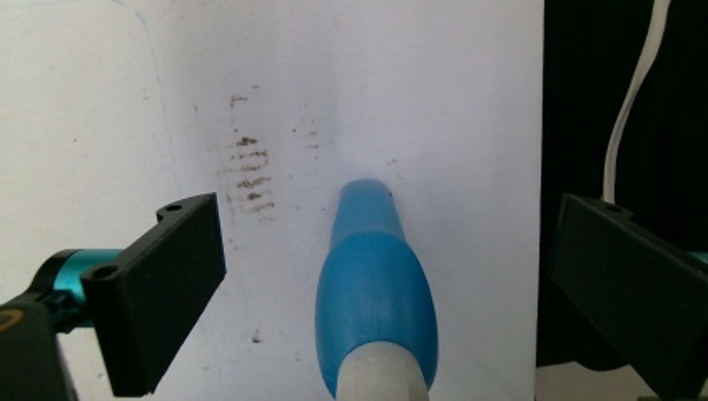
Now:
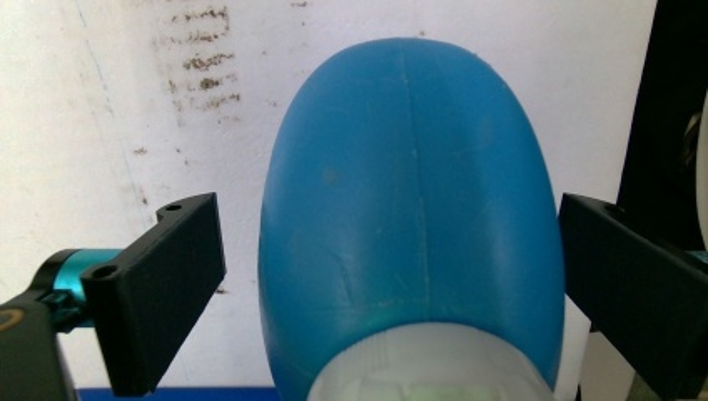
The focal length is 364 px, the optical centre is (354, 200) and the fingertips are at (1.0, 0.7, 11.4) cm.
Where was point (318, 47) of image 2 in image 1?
[326, 172]
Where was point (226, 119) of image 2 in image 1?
[264, 219]
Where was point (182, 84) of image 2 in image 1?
[235, 197]
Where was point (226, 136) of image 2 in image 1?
[264, 230]
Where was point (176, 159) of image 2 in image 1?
[228, 246]
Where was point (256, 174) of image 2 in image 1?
[285, 255]
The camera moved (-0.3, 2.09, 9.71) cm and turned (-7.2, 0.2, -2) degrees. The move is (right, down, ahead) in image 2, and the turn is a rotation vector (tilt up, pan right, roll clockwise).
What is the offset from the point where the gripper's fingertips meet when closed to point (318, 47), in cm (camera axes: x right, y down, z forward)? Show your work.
Same point in image 1: (326, 172)
Lens distortion: small
With the camera's turn undone = (326, 172) rotated by (7.2, -0.2, 2) degrees = (326, 124)
Shift in y = 124 − 47 = 77 px
Pixels from centre = 124 − 200 = -76 px
Depth = (focal length × move down − pixels from centre × move ahead) / shift = (364 × 2.09 − (-76) × 9.71) / 77 = (760.76 − (-737.96)) / 77 = 1498.72 / 77 = 19.5 cm
Right of the camera = (x − centre x) × depth / focal length = (318 − 354) × 19.5 / 364 = -1.9 cm
Down from the camera = (y − centre y) × depth / focal length = (47 − 200) × 19.5 / 364 = -8.2 cm
Offset = (right, down, depth) − fingertips = (-1.9, -8.2, 19.5) − (1.0, 0.7, 11.4) = (-2.9, -8.9, 8.1) cm
Between the fingers? no
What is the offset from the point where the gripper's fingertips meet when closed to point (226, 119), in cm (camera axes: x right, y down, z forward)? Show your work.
Same point in image 1: (264, 219)
Lens distortion: small
With the camera's turn undone = (264, 219) rotated by (7.2, -0.2, 2) degrees = (263, 170)
Shift in y = 170 − 119 = 51 px
Pixels from centre = 170 − 200 = -30 px
Depth = (focal length × move down − pixels from centre × move ahead) / shift = (364 × 2.09 − (-30) × 9.71) / 51 = (760.76 − (-291.3)) / 51 = 1052.06 / 51 = 20.6 cm
Right of the camera = (x − centre x) × depth / focal length = (226 − 354) × 20.6 / 364 = -7.2 cm
Down from the camera = (y − centre y) × depth / focal length = (119 − 200) × 20.6 / 364 = -4.6 cm
Offset = (right, down, depth) − fingertips = (-7.2, -4.6, 20.6) − (1.0, 0.7, 11.4) = (-8.2, -5.3, 9.2) cm
Between the fingers? no
